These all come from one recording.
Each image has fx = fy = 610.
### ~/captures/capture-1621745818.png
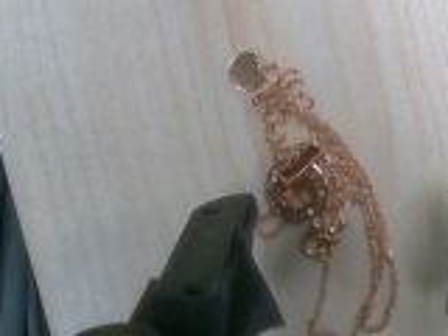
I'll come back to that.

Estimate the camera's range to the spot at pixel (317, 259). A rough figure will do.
0.12 meters
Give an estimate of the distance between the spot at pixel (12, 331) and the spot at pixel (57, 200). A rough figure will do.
0.09 meters
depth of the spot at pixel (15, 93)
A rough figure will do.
0.12 meters
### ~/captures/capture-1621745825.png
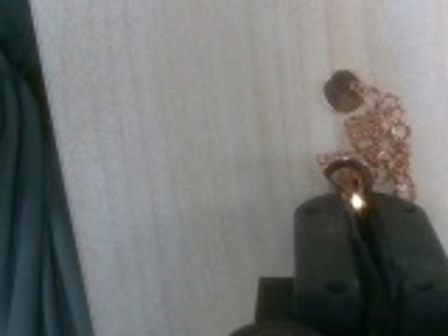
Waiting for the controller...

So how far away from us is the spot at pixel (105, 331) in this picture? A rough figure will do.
0.12 meters
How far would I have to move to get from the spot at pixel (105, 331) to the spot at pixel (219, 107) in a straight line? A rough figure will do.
0.05 meters
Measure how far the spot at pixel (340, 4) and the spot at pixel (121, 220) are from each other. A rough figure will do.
0.05 meters
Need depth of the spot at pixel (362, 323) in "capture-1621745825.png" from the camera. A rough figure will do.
0.07 meters
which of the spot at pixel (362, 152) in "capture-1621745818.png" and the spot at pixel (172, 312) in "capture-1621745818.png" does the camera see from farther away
the spot at pixel (362, 152) in "capture-1621745818.png"
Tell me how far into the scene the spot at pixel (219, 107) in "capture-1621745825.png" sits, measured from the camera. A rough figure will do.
0.10 meters
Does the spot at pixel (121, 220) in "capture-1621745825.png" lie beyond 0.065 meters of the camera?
yes
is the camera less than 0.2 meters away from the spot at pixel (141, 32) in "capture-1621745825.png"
yes
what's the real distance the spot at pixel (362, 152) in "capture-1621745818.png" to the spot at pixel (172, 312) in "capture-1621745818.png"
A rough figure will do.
0.06 meters
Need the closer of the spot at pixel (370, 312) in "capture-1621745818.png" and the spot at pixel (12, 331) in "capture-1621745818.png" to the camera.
the spot at pixel (370, 312) in "capture-1621745818.png"
